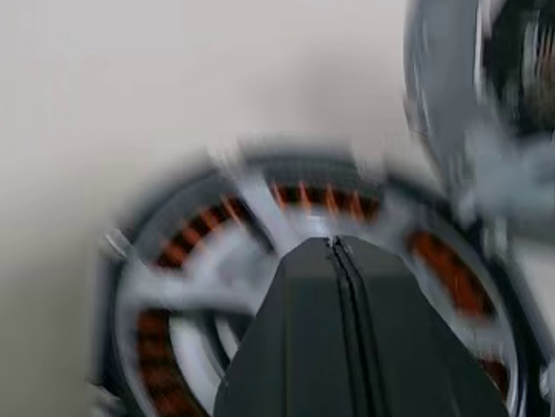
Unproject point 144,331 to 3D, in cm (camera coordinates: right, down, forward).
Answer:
(-2.6, 2.4, 11.7)

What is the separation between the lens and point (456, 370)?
0.065 metres

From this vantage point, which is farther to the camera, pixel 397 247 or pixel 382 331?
pixel 397 247

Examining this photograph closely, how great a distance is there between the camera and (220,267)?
12.9 cm

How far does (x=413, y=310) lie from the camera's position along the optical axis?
0.071 metres

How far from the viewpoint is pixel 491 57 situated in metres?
0.137

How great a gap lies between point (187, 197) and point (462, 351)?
7.9 cm

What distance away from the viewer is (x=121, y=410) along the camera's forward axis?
112mm

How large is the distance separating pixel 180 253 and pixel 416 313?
67 mm

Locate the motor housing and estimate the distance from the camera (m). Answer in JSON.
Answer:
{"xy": [310, 334], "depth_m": 0.068}

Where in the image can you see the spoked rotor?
(250, 290)

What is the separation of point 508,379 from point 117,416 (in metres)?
0.079

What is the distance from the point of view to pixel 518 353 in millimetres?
129

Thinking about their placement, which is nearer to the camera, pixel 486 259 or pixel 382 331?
pixel 382 331

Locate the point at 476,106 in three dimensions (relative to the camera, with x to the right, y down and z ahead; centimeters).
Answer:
(4.6, -2.3, 13.9)

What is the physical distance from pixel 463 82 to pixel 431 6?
0.019 m

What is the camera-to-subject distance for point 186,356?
11.8 cm

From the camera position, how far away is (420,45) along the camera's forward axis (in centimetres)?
14.0
